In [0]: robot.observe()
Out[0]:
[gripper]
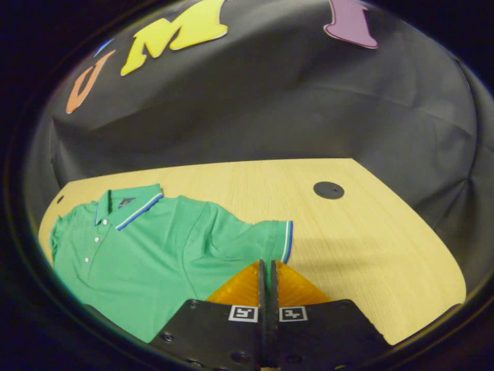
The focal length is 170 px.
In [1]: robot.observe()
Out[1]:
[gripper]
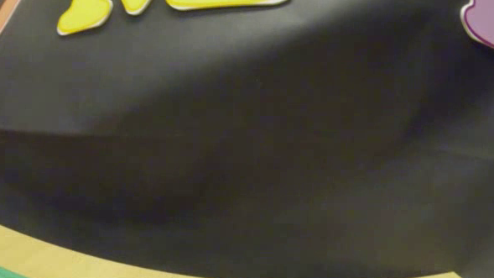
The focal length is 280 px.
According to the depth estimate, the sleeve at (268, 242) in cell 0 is 17.0cm from the camera.
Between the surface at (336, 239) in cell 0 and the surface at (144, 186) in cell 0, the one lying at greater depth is the surface at (144, 186) in cell 0.
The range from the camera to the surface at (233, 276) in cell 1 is 31.8cm.
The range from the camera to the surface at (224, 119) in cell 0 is 35.0cm.
